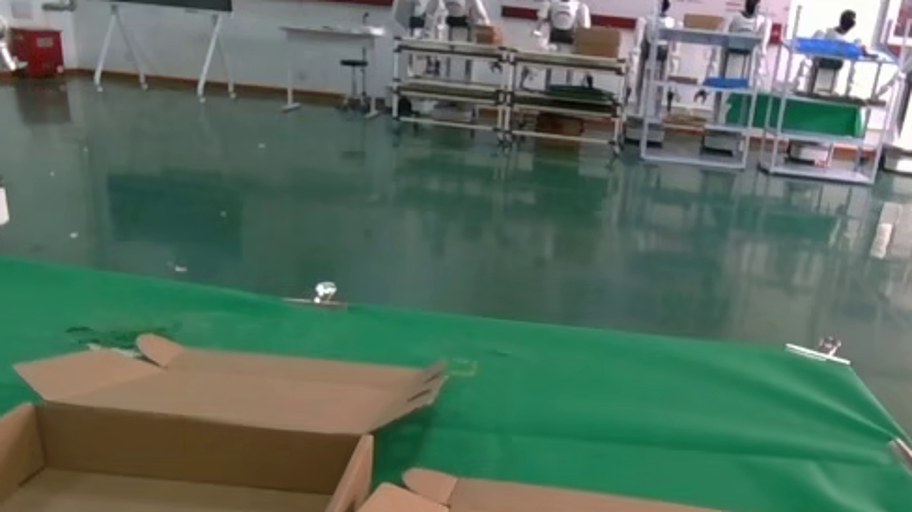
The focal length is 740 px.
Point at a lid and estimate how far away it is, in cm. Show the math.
Location: (219, 385)
Endpoints: (27, 362), (429, 404)
Apparent size = √((429 − 27)² + (404 − 362)²) = 404 px
True size ≈ 31.6 cm
Distance = focal length × true size / apparent size = 740 × 31.6 / 404 = 57.9 cm
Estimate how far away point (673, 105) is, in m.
5.856
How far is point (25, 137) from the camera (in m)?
4.544
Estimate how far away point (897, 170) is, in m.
6.004
